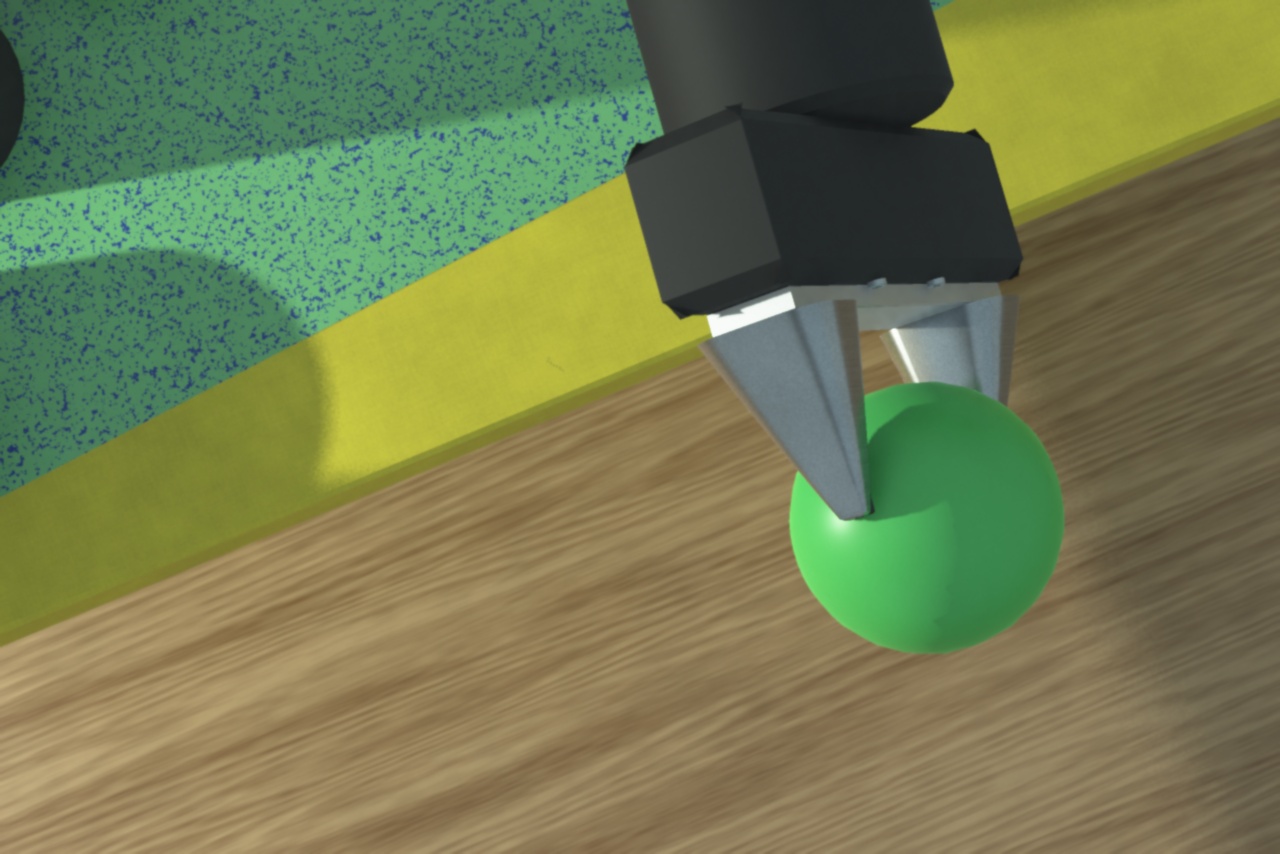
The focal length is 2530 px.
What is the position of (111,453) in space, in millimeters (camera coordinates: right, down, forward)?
(-187, 9, 898)

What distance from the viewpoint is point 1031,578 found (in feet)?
1.97

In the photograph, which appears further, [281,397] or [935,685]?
[935,685]

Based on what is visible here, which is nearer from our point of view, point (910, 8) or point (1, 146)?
point (910, 8)

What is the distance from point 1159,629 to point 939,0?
2.331ft

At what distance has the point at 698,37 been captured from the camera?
606mm

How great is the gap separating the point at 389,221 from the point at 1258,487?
81.4 cm

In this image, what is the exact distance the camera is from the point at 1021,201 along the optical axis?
921 mm

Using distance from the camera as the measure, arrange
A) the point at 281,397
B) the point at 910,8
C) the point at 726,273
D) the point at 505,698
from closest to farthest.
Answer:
the point at 726,273
the point at 910,8
the point at 281,397
the point at 505,698

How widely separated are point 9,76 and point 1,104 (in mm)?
13

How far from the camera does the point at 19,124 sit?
915 millimetres

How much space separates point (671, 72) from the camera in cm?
61.5

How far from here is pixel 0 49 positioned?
884 mm

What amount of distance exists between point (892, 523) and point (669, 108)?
0.383ft

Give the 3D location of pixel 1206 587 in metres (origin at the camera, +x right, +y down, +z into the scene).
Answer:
(0.348, 0.099, 1.556)

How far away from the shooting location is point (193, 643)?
1538 mm

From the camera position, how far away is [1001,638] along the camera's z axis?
154.8 centimetres

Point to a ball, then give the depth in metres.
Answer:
[936, 523], 0.588 metres
